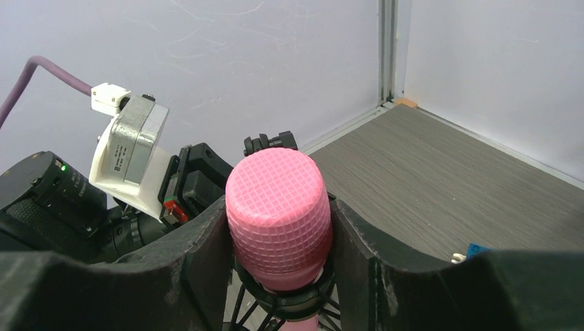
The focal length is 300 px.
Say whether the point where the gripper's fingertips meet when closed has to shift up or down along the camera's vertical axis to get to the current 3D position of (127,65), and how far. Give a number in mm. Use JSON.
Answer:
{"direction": "up", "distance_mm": 183}

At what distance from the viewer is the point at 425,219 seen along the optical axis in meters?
0.49

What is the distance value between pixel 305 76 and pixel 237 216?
0.59 m

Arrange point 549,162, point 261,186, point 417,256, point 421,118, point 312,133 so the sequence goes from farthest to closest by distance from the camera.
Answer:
1. point 312,133
2. point 421,118
3. point 549,162
4. point 261,186
5. point 417,256

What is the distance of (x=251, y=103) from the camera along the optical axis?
0.62m

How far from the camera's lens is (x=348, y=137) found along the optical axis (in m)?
0.68

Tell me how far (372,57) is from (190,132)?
1.521ft

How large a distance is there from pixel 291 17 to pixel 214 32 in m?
0.15

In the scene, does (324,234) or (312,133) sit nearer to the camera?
(324,234)

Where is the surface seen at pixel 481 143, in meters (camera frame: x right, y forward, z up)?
(0.380, 0.583, 0.052)

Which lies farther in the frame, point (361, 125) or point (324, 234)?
point (361, 125)

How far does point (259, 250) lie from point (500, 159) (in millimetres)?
594

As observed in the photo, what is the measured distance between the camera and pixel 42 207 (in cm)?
19.3

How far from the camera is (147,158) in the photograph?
7.06 inches

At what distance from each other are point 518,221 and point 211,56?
0.57 meters

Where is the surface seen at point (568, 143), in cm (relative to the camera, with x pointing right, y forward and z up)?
(46.6, 49.0, 4.3)

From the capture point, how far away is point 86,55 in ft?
1.44

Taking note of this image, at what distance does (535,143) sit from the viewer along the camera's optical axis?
53.3 centimetres

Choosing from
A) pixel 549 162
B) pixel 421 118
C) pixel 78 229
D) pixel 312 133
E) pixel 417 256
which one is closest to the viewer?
pixel 417 256

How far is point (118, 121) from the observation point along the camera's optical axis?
16.9cm

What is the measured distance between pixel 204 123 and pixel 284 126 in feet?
0.62

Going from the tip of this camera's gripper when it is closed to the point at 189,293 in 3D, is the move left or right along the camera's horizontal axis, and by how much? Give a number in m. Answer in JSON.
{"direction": "left", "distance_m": 0.024}

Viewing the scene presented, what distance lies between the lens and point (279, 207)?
0.11 metres

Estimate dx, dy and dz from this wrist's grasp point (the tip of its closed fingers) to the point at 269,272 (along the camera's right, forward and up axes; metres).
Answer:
(-0.005, -0.030, -0.023)

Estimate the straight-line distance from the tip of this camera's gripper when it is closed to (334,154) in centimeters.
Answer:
51.1

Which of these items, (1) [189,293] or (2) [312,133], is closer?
(1) [189,293]

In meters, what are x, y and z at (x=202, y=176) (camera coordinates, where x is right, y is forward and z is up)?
(-0.061, 0.212, -0.005)
